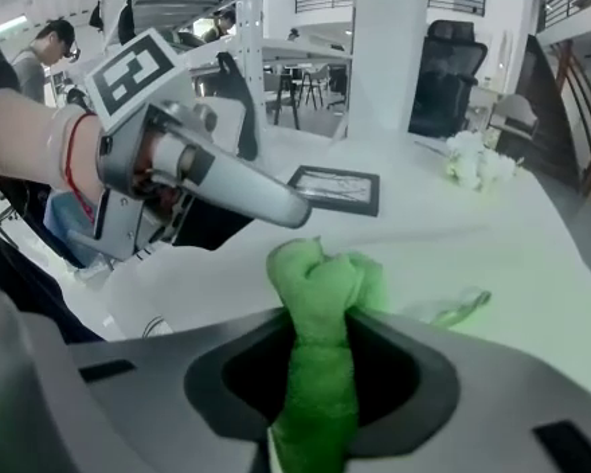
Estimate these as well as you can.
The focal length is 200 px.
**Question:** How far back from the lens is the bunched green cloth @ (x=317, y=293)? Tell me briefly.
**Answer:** The bunched green cloth @ (x=317, y=293) is at a depth of 9.7 centimeters.

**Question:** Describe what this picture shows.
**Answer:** A wrist camera view of a bunched green cloth at a gripper above a white table, with another gripper device by a person's arm and a workspace behind.

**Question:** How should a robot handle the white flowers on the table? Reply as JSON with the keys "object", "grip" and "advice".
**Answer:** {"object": "white flowers", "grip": "gentle", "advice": "Hold by the stems if they can be reached, and avoid squeezing the petals."}

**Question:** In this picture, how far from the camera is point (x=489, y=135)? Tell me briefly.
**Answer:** Point (x=489, y=135) has a depth from the camera of 25.4 centimeters.

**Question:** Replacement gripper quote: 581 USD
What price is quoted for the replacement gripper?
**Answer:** 581 USD

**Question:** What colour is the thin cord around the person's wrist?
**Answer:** Red

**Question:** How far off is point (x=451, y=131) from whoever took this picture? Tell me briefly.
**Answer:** Measured from the camera, point (x=451, y=131) is 87.6 centimeters away.

